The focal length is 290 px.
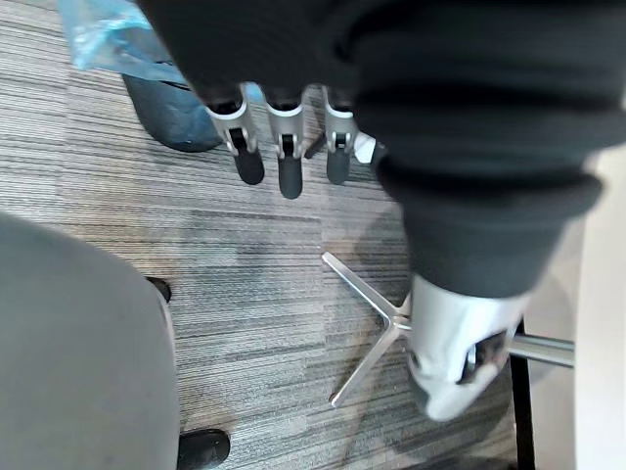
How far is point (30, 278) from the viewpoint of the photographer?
0.114 metres

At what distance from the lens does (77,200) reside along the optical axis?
468mm

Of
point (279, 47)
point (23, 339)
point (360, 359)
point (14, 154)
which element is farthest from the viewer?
point (360, 359)

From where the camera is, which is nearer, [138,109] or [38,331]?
[38,331]

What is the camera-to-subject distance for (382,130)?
0.181 ft

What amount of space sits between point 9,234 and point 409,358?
0.159 metres

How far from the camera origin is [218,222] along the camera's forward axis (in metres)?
0.557

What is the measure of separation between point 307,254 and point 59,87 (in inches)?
19.99

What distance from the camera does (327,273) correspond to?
0.652m

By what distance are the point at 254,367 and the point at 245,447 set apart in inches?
5.56

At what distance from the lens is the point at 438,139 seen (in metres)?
0.049

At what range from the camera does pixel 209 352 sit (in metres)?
0.530

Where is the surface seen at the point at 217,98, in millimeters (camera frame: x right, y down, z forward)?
(-36, -51, 104)

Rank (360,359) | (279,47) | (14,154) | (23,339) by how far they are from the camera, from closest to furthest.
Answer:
1. (279,47)
2. (23,339)
3. (14,154)
4. (360,359)

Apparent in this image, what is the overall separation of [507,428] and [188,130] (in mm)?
1083

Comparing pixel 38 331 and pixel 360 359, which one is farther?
pixel 360 359

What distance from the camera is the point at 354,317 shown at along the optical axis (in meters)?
0.668

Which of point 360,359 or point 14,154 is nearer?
point 14,154

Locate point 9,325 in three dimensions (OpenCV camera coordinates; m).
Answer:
(-0.108, 0.028, 0.100)

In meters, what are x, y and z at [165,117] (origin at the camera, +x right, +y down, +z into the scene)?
(-0.249, -0.200, 0.473)

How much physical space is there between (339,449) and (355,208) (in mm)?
527

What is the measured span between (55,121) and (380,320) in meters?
0.716

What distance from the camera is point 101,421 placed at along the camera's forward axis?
114mm
